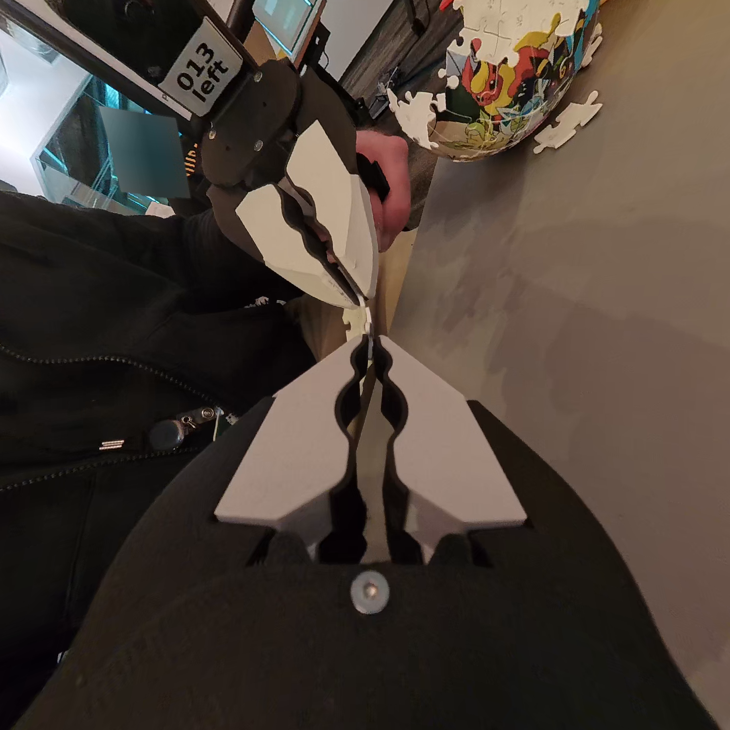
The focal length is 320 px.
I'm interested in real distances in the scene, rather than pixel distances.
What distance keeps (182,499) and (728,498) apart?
0.156 metres

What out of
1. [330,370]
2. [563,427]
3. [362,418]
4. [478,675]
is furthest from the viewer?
[362,418]

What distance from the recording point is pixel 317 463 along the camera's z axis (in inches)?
2.95

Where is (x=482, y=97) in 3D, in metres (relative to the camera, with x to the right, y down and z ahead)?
(0.066, -0.149, 0.182)

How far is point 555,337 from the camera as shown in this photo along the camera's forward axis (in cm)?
16.4

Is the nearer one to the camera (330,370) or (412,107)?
(330,370)

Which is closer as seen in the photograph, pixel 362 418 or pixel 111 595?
pixel 111 595

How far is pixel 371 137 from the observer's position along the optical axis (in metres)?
0.190

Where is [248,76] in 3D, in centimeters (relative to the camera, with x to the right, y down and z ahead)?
(-6.5, -16.2, 18.5)

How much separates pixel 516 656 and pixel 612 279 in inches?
6.56

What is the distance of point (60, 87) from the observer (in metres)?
3.323

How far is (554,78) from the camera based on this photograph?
18.1 centimetres

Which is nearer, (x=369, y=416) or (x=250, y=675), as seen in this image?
(x=250, y=675)

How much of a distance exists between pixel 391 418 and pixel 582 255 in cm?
14.4

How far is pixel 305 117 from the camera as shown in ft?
0.546

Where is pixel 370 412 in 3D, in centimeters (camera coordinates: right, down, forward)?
(0.5, 3.8, 26.1)

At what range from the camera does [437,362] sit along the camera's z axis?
22.3 cm

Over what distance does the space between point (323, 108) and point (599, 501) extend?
21.5 centimetres

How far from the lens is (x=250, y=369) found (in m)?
0.304

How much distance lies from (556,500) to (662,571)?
0.262ft

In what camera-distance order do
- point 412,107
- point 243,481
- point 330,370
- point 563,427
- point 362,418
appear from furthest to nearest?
point 362,418 → point 412,107 → point 563,427 → point 330,370 → point 243,481

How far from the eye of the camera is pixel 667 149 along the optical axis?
0.155 m

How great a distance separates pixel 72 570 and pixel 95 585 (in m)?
0.017
